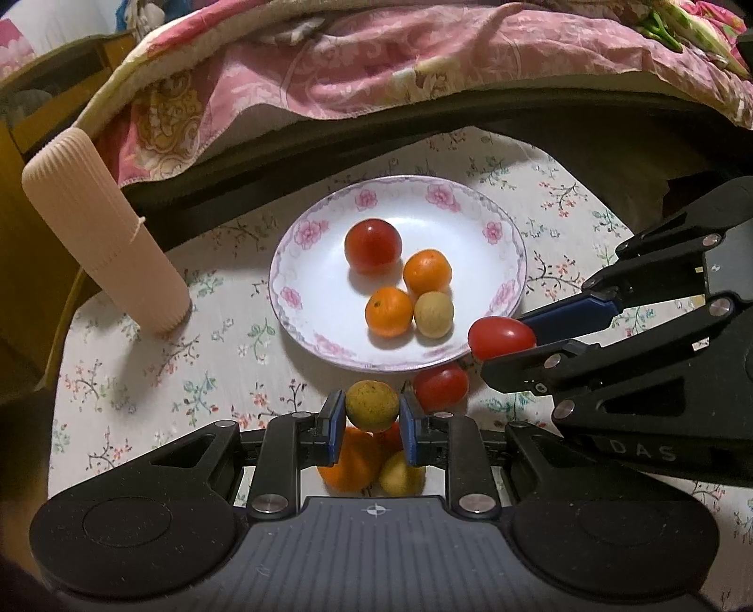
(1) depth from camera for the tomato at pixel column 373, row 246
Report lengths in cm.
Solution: ~24.1 centimeters
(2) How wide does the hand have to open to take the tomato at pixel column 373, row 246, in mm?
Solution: ~42 millimeters
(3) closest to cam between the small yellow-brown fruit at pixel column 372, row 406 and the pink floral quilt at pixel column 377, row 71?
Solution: The small yellow-brown fruit
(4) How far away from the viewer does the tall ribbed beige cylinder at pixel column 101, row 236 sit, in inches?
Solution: ~7.1 inches
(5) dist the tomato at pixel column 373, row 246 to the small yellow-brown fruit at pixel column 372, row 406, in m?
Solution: ~0.128 meters
